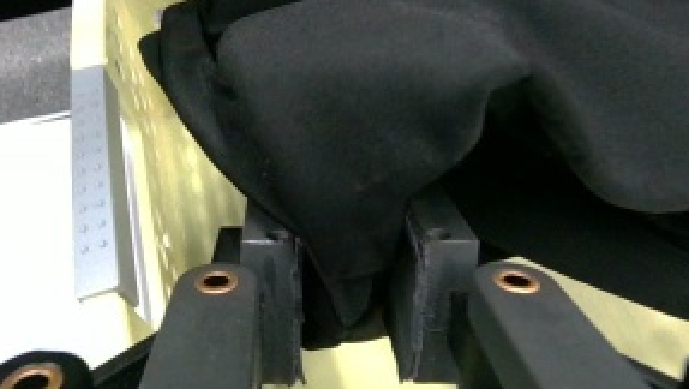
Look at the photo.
depth of the spot at pixel <18, 34>
Report lengths in m. Roughly is fine. Return JSON.
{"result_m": 1.24}
Which object has the greater depth, the spot at pixel <406, 349> or the spot at pixel <87, 346>? Return JSON.
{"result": "spot at pixel <87, 346>"}
Please report the distance between the lens and the spot at pixel <670, 186>. Report lengths in m. Roughly is fine. Return JSON.
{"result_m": 0.09}
What's the camera depth reading for the spot at pixel <646, 85> in m? Roughly is fine. Return JSON.
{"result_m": 0.09}
